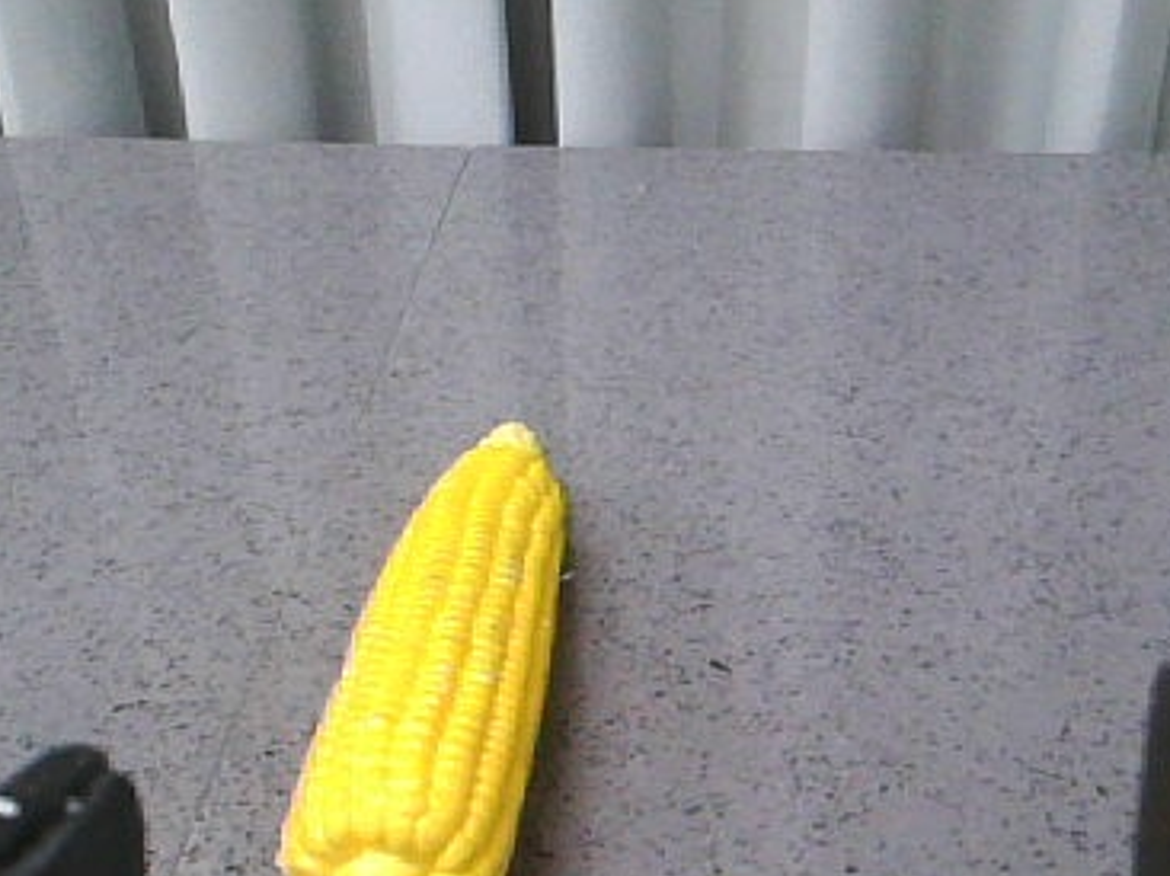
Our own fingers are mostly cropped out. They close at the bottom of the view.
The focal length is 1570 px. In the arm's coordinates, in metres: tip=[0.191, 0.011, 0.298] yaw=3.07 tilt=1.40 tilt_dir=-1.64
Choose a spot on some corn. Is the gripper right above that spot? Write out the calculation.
Corn: pixel (397, 836)
Where the gripper would land: below the picture
Offset right in the picture ≈ -0.056 m
Offset up in the picture ≈ 0.144 m
Picture right, in the arm's axes = (cos(yaw), sin(yaw)) = (cos(3.07), sin(3.07)) = (-0.997, 0.072)
Picture up, in the arm's axes = (-sin(yaw), cos(yaw)) = (-0.072, -0.997)
Move = offset right × picture right + offset up × picture up = -0.056 × (-0.997, 0.072) + 0.144 × (-0.072, -0.997) = (0.045, -0.148) m
New position = tip + move = (0.191, 0.011) + (0.045, -0.148) = (0.236, -0.137) m
Length of the move = √(0.045² + (-0.148)²) = 0.155 m
Lined up (within 0.02 m)? 0.155 ≥ 0.02, so no
